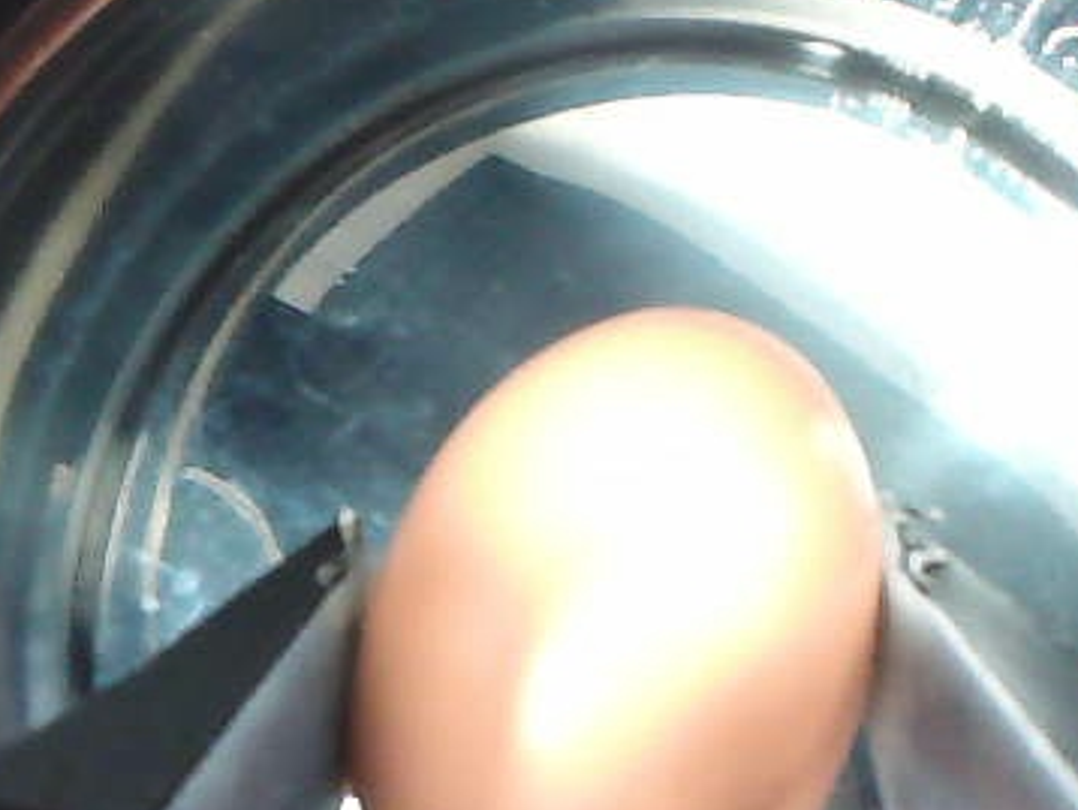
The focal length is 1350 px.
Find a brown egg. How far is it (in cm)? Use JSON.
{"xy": [615, 651], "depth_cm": 9.7}
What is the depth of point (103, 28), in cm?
12.9
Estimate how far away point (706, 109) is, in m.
0.167
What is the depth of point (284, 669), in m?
0.102
